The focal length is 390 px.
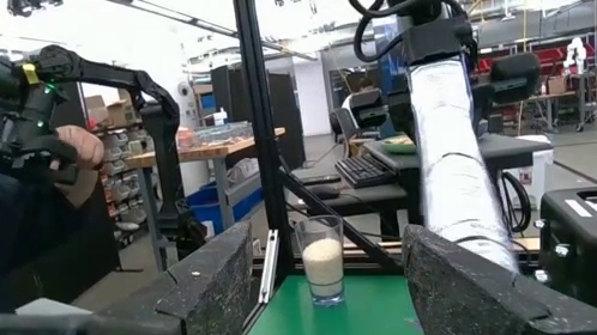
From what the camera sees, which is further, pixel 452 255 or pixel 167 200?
pixel 167 200

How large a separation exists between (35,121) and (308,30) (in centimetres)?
504.7

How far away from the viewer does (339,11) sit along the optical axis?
524.3 centimetres

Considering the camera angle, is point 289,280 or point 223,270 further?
point 289,280

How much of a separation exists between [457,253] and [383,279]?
774mm

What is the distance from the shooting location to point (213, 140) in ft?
11.80

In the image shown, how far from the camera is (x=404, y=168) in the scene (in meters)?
1.31

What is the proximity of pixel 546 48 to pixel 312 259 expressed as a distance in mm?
6226

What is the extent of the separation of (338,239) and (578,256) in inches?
14.98

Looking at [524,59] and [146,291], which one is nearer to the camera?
[146,291]

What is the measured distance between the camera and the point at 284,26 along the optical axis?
537.4cm

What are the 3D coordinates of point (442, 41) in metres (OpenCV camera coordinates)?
(0.136, -0.119, 0.364)

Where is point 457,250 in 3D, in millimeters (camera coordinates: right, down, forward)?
(36, 19, 87)

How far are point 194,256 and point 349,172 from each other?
1518 millimetres

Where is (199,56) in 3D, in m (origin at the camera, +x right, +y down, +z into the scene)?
(-1.403, -1.571, 5.488)

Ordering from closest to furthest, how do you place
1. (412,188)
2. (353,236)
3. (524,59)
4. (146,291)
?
(146,291) < (524,59) < (353,236) < (412,188)

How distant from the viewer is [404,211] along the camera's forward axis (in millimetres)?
1353

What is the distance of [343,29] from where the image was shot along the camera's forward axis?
527.2 cm

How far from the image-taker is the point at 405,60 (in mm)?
382

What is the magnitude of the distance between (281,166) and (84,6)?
4654 mm

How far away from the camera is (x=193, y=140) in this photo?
357.2 centimetres

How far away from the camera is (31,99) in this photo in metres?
0.68

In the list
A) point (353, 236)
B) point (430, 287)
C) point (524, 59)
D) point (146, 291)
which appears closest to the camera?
point (146, 291)
